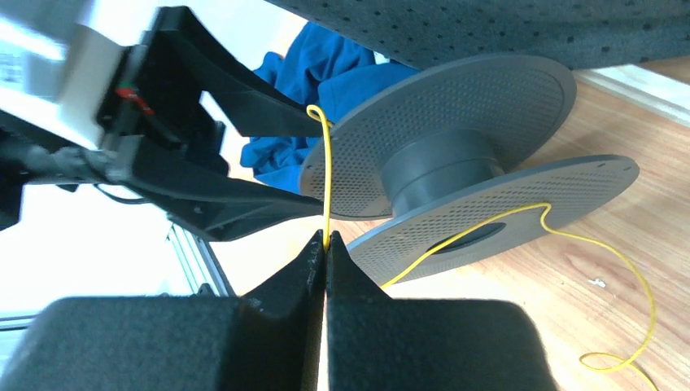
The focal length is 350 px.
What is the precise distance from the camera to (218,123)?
10.19 inches

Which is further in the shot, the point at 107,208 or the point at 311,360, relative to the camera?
the point at 107,208

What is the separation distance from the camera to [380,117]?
0.622 feet

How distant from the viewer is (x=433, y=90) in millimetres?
174

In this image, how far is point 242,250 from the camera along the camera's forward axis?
589 mm

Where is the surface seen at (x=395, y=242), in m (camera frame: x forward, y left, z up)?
(0.188, -0.029, -0.026)

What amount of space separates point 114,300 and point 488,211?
17.5 cm

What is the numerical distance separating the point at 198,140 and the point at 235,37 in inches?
19.10

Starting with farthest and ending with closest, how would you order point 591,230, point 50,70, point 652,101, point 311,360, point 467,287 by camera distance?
1. point 467,287
2. point 591,230
3. point 652,101
4. point 50,70
5. point 311,360

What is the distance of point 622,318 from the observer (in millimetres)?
250

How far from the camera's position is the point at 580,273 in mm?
270

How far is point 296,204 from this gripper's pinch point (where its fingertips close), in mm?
73

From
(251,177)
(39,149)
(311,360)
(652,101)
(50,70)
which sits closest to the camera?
(311,360)

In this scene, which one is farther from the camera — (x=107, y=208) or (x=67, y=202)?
(x=107, y=208)

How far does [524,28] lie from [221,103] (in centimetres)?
21.9

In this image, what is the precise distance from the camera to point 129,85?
170mm

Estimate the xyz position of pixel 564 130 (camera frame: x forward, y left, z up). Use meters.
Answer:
(0.293, -0.188, 0.053)

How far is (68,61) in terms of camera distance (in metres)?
0.144

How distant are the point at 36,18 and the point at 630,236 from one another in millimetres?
355

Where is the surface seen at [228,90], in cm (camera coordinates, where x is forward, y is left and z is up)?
(22.3, 7.3, 6.6)

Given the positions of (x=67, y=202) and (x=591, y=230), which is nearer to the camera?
(x=591, y=230)

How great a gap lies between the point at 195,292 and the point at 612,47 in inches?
27.53

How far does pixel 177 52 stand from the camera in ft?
0.653

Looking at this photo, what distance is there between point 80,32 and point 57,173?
10.1cm

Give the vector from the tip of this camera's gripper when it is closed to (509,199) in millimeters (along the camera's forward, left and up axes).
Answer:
(23, -89, 16)

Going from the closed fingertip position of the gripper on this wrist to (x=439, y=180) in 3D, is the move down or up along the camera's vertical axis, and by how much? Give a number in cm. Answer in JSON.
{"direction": "up", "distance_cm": 2.7}

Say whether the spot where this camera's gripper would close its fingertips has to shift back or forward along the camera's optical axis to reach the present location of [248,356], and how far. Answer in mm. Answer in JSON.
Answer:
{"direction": "back", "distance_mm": 111}
